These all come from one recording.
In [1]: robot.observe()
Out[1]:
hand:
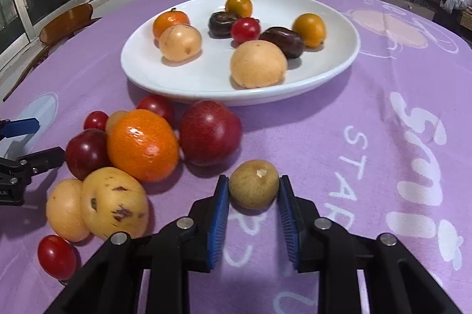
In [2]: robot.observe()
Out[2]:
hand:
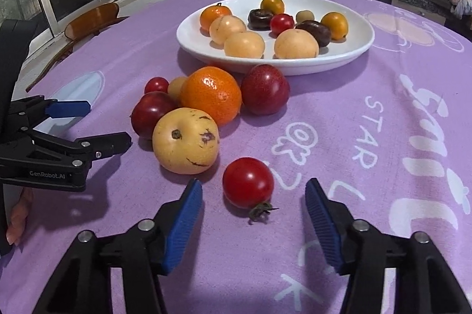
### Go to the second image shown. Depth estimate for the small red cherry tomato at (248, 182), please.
11.5 centimetres

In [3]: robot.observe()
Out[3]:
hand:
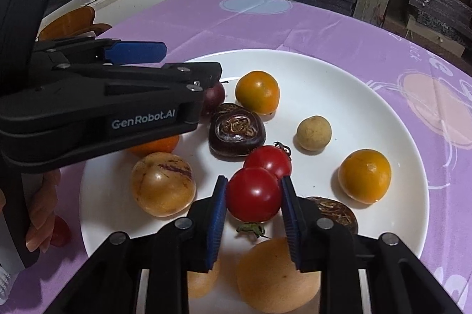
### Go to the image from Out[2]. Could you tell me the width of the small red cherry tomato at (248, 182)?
3.0 centimetres

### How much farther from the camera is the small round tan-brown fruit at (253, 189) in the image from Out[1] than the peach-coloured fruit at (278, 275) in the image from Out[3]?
2.3 centimetres

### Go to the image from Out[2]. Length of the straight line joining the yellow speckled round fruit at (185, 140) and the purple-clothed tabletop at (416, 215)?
16.6 centimetres

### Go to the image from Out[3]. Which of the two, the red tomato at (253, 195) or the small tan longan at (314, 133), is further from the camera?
the small tan longan

